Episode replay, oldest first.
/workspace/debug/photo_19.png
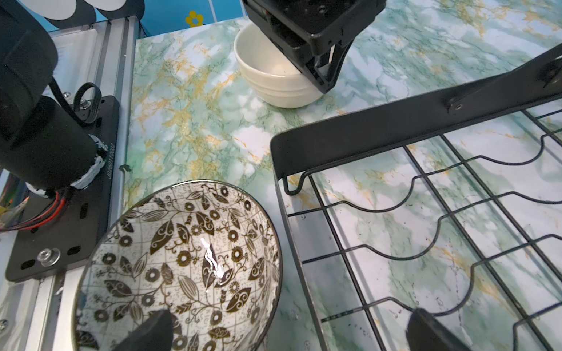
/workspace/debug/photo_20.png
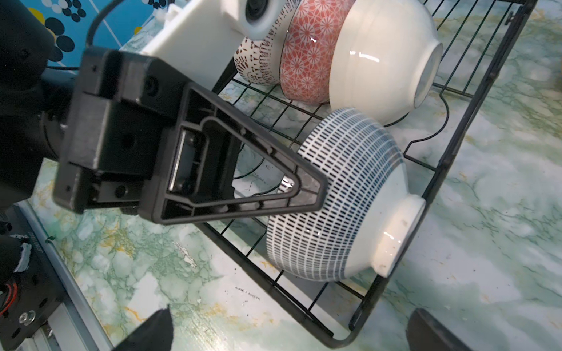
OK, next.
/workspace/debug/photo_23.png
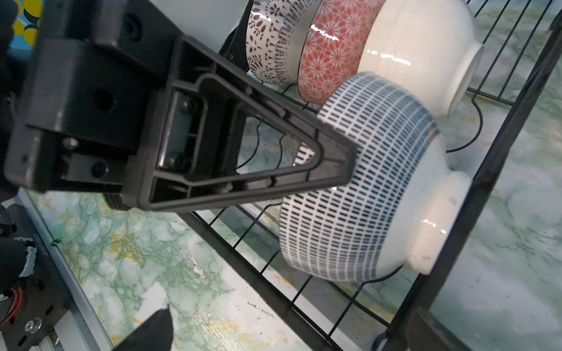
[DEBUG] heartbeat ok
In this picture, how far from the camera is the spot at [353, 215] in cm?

It's about 10.3 centimeters away.

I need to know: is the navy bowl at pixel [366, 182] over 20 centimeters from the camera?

No

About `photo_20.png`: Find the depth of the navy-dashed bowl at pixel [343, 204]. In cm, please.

That's 12.9 centimeters.

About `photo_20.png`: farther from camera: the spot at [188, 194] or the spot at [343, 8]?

I think the spot at [343, 8].

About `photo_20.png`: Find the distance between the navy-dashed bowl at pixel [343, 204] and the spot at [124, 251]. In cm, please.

Around 27.8 centimeters.

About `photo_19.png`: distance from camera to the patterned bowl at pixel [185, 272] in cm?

Maybe 18.7 centimeters.

